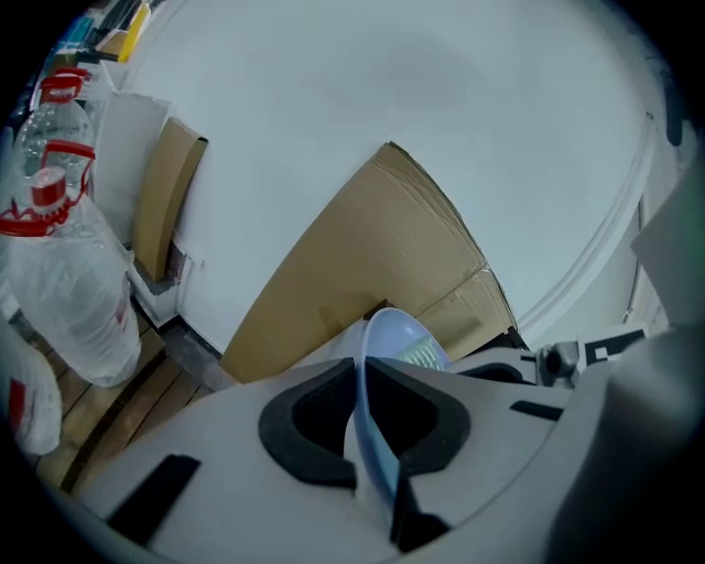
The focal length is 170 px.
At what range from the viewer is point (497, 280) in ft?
0.999

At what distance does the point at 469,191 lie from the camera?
0.822 ft

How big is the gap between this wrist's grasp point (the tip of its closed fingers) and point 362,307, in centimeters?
25.3

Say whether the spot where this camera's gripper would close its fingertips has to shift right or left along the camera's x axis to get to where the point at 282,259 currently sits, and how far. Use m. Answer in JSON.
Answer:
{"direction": "left", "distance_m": 0.170}

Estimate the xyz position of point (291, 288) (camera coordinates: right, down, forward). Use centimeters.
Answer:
(-14.9, 2.4, 36.7)

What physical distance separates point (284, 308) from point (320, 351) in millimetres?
142

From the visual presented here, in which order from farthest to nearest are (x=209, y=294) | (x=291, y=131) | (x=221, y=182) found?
(x=209, y=294) > (x=221, y=182) > (x=291, y=131)

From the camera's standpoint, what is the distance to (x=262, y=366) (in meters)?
0.502

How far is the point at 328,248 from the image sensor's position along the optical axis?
32.2 cm

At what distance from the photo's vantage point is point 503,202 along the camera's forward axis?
0.251 metres

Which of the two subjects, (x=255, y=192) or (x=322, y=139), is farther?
(x=255, y=192)

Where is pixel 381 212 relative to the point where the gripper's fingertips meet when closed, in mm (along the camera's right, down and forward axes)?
(38, -172, 176)

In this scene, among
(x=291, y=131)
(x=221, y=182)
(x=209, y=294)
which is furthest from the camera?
(x=209, y=294)

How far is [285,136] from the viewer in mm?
249

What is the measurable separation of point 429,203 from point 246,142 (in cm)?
39.7

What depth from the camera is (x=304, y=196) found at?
29.3 centimetres

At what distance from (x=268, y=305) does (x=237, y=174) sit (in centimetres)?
32.2

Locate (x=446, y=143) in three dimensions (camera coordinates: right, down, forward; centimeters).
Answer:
(16.1, -24.0, 22.6)

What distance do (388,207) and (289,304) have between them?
1.015 ft

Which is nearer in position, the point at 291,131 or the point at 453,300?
the point at 291,131

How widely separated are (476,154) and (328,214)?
30.4 centimetres

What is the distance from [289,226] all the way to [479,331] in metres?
0.514

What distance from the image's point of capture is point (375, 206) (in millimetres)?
283

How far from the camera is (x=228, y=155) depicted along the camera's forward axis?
0.268 m

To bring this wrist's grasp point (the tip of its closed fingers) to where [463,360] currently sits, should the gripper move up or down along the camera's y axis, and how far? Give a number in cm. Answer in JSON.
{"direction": "down", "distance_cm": 3.4}

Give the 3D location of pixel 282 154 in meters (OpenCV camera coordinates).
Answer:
(-0.144, -0.241, 0.265)
